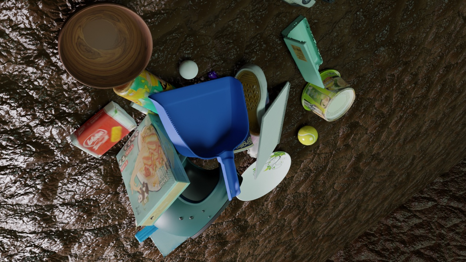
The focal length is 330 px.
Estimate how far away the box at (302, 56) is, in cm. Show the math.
Opposite edges: (295, 19), (323, 88)
Actual size ≈ 18.9 cm
Size in pixels = √((323 − 295)² + (88 − 19)²) = 74 px
Depth = focal length × actual size / size in pixels = 330 × 18.9 / 74 = 84.3 cm
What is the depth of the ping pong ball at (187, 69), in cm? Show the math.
Opposite edges: (178, 69), (198, 69)
Actual size ≈ 4.2 cm
Size in pixels = 198 − 178 = 20 px
Depth = focal length × actual size / size in pixels = 330 × 4.2 / 20 = 69.3 cm
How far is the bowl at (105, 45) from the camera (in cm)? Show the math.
Opposite edges: (57, 45), (152, 45)
Actual size ≈ 15.9 cm
Size in pixels = 152 − 57 = 95 px
Depth = focal length × actual size / size in pixels = 330 × 15.9 / 95 = 55.2 cm
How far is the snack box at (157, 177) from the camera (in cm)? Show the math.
Opposite edges: (151, 114), (137, 225)
Actual size ≈ 23.8 cm
Size in pixels = √((151 − 137)² + (225 − 114)²) = 112 px
Depth = focal length × actual size / size in pixels = 330 × 23.8 / 112 = 70.1 cm
